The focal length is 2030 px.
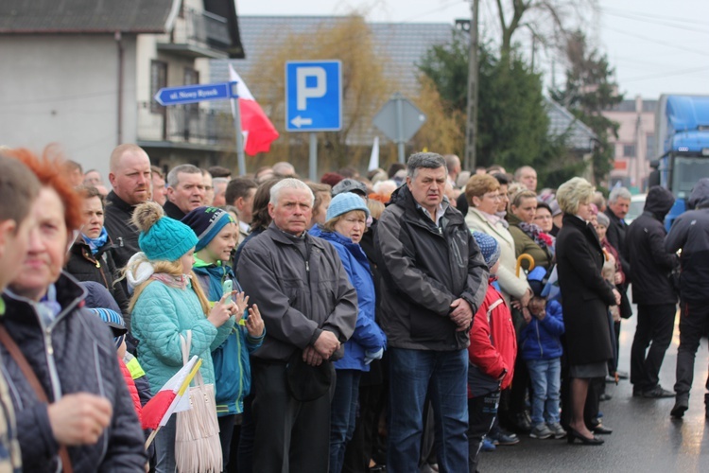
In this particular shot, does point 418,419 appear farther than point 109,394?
Yes

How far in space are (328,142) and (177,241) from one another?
63.1 meters

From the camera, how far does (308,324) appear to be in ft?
38.5

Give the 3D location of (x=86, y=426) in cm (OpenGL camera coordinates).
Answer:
(-68, -48, -516)

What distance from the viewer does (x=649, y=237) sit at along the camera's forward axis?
2195 centimetres

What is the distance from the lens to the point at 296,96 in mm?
20187

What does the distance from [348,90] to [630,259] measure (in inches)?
2084

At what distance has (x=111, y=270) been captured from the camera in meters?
11.9

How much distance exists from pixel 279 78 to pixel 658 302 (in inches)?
2050

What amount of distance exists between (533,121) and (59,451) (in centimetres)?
6168

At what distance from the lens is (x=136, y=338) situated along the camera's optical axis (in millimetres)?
10648

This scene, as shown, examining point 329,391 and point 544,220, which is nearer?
point 329,391

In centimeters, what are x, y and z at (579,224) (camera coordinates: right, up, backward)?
(191, 10, -1722)

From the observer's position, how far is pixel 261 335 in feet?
38.3

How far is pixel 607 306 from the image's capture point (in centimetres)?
1758

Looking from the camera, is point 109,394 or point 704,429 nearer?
point 109,394

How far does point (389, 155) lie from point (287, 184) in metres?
60.5

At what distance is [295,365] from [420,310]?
157 centimetres

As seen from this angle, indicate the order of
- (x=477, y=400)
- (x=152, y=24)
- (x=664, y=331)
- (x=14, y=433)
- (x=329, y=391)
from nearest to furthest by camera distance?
(x=14, y=433), (x=329, y=391), (x=477, y=400), (x=664, y=331), (x=152, y=24)

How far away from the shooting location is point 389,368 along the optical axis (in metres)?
14.0

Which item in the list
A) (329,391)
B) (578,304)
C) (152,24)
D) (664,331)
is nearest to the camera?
(329,391)

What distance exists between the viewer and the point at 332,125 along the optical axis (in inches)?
787

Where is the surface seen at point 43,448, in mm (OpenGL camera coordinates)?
(-793, -542, -5180)
